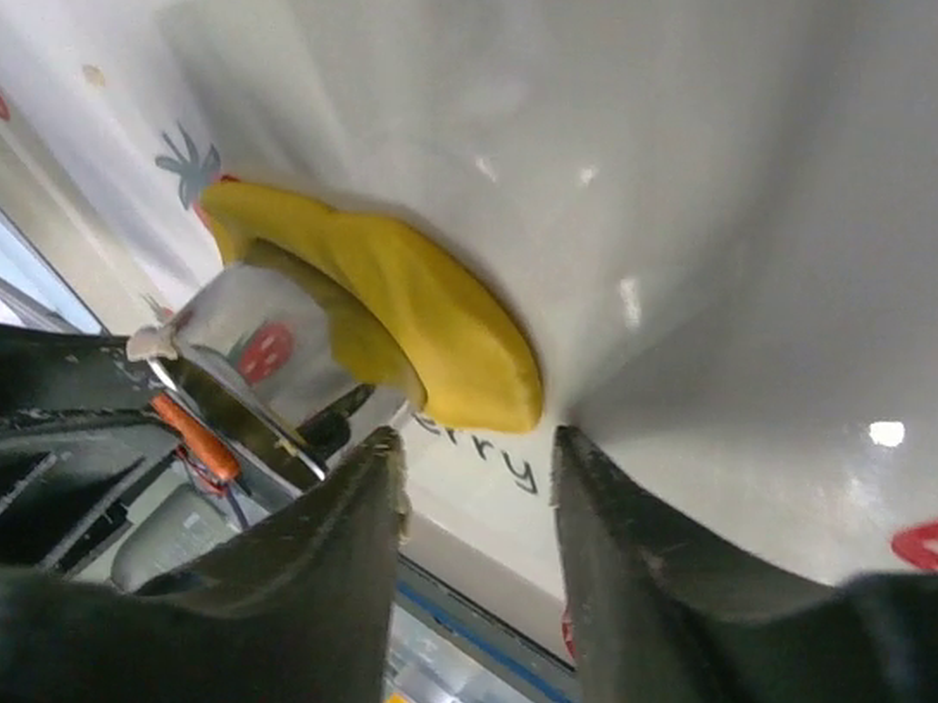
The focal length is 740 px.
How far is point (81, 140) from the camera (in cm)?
20.5
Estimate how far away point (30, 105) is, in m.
0.21
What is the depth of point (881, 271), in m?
0.07
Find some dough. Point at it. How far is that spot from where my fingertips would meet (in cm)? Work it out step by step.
Where the fingertips would meet: at (479, 437), depth: about 14.9 cm
Dough: at (426, 312), depth: about 13.5 cm
Ahead = object depth - fingertip depth = 13.5 - 14.9 = -1.4 cm
Right of the fingertips: about -1.0 cm
Down from the fingertips: about -2.4 cm
Straight-line distance = sqrt(ahead^2 + right^2 + down^2) = sqrt((-1.4)^2 + (-1.0)^2 + (-2.4)^2) = 3.0 cm
